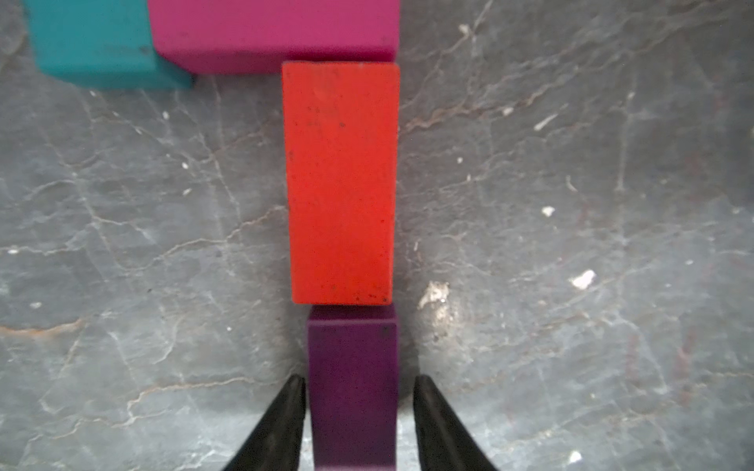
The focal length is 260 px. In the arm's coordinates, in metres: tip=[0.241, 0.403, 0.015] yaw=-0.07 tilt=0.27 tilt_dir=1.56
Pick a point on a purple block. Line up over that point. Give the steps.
Purple block: at (353, 350)
Going straight down, the gripper lands at: (367, 386)
Error right in the picture ≈ -0.004 m
Error up in the picture ≈ 0.023 m
Picture right, in the arm's axes = (cos(yaw), sin(yaw)) = (cos(-0.07), sin(-0.07)) = (0.998, -0.070)
Picture up, in the arm's axes = (-sin(yaw), cos(yaw)) = (0.070, 0.998)
Move = error right × picture right + error up × picture up = -0.004 × (0.998, -0.070) + 0.023 × (0.070, 0.998) = (-0.002, 0.023) m
Target = tip + move = (0.241, 0.403) + (-0.002, 0.023) = (0.239, 0.426) m
Distance to move = √((-0.002)² + 0.023²) = 0.023 m
Lined up before the move (within 0.02 m)? 0.023 ≥ 0.02, so no
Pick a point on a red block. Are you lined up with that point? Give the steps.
Red block: at (341, 183)
Going straight down, the gripper lands at: (367, 386)
Error right in the picture ≈ -0.007 m
Error up in the picture ≈ 0.068 m
Picture right, in the arm's axes = (cos(yaw), sin(yaw)) = (cos(-0.07), sin(-0.07)) = (0.998, -0.070)
Picture up, in the arm's axes = (-sin(yaw), cos(yaw)) = (0.070, 0.998)
Move = error right × picture right + error up × picture up = -0.007 × (0.998, -0.070) + 0.068 × (0.070, 0.998) = (-0.002, 0.068) m
Target = tip + move = (0.241, 0.403) + (-0.002, 0.068) = (0.239, 0.471) m
Distance to move = √((-0.002)² + 0.068²) = 0.068 m
Lined up (within 0.02 m)? 0.068 ≥ 0.02, so no
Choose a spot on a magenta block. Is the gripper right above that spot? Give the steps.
Magenta block: at (273, 29)
Going straight down, the gripper lands at: (367, 386)
Error right in the picture ≈ -0.022 m
Error up in the picture ≈ 0.101 m
Picture right, in the arm's axes = (cos(yaw), sin(yaw)) = (cos(-0.07), sin(-0.07)) = (0.998, -0.070)
Picture up, in the arm's axes = (-sin(yaw), cos(yaw)) = (0.070, 0.998)
Move = error right × picture right + error up × picture up = -0.022 × (0.998, -0.070) + 0.101 × (0.070, 0.998) = (-0.015, 0.102) m
Target = tip + move = (0.241, 0.403) + (-0.015, 0.102) = (0.226, 0.505) m
Distance to move = √((-0.015)² + 0.102²) = 0.103 m
Lined up (within 0.02 m)? 0.103 ≥ 0.02, so no
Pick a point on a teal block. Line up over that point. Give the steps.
Teal block: at (94, 40)
Going straight down, the gripper lands at: (367, 386)
Error right in the picture ≈ -0.066 m
Error up in the picture ≈ 0.099 m
Picture right, in the arm's axes = (cos(yaw), sin(yaw)) = (cos(-0.07), sin(-0.07)) = (0.998, -0.070)
Picture up, in the arm's axes = (-sin(yaw), cos(yaw)) = (0.070, 0.998)
Move = error right × picture right + error up × picture up = -0.066 × (0.998, -0.070) + 0.099 × (0.070, 0.998) = (-0.059, 0.103) m
Target = tip + move = (0.241, 0.403) + (-0.059, 0.103) = (0.182, 0.506) m
Distance to move = √((-0.059)² + 0.103²) = 0.119 m
Lined up before the move (within 0.02 m)? 0.119 ≥ 0.02, so no
